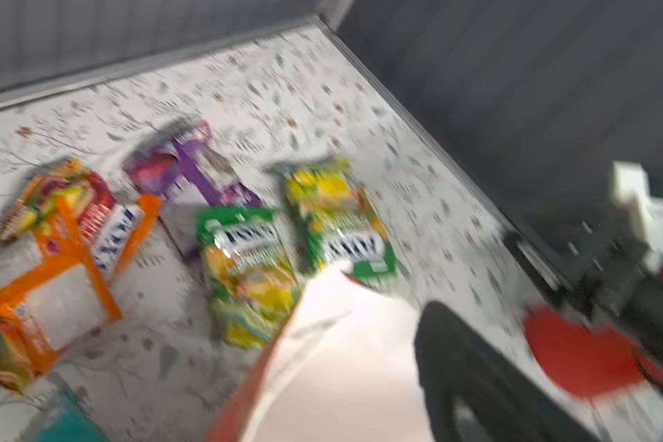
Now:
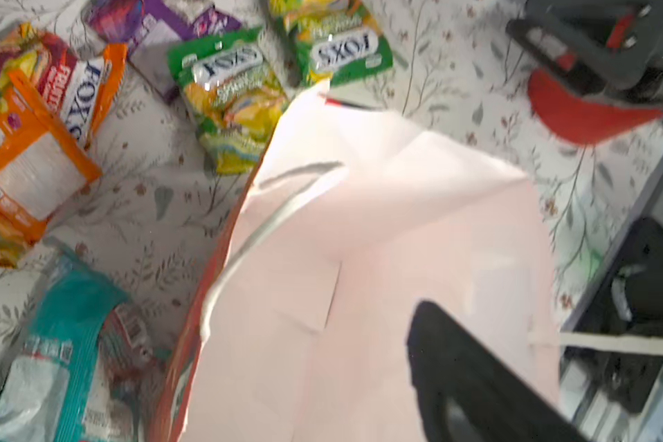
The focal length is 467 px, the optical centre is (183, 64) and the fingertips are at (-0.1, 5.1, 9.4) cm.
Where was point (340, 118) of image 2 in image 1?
[360, 298]
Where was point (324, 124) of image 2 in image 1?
[347, 301]
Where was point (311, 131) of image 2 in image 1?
[333, 311]
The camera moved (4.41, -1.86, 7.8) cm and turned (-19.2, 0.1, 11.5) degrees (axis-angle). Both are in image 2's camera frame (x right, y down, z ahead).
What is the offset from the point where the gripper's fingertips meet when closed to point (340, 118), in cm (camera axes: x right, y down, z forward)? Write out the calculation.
In image 1: (360, 298)
Lens distortion: small, but non-square pixels can throw off triangulation
Estimated depth ≈ 26.4 cm
Right of the camera ≈ 8.8 cm
Down from the camera ≈ 2.9 cm
Offset = (right, down, depth) - fingertips = (8.8, 2.9, 26.4) - (-0.1, 5.1, 9.4) = (8.9, -2.2, 17.0) cm
Between the fingers? no
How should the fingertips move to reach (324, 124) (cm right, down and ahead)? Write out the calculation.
In image 1: (347, 301)
Lens distortion: small, but non-square pixels can throw off triangulation
Estimated depth ≈ 26.8 cm
Right of the camera ≈ 8.1 cm
Down from the camera ≈ 3.2 cm
Offset = (right, down, depth) - fingertips = (8.1, 3.2, 26.8) - (-0.1, 5.1, 9.4) = (8.2, -1.9, 17.4) cm
Between the fingers? no
